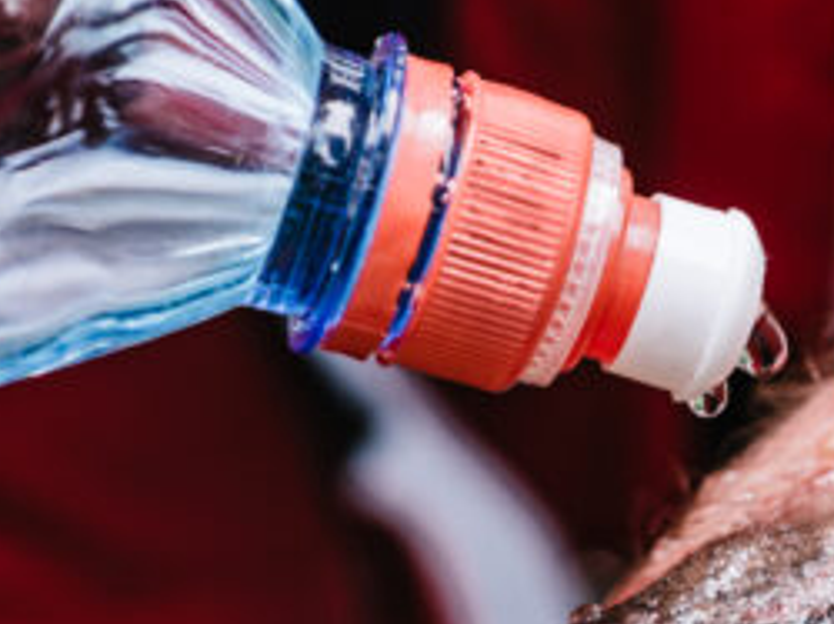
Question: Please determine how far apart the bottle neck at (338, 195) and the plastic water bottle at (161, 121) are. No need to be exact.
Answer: 22 mm

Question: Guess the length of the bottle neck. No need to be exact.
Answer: 32 mm

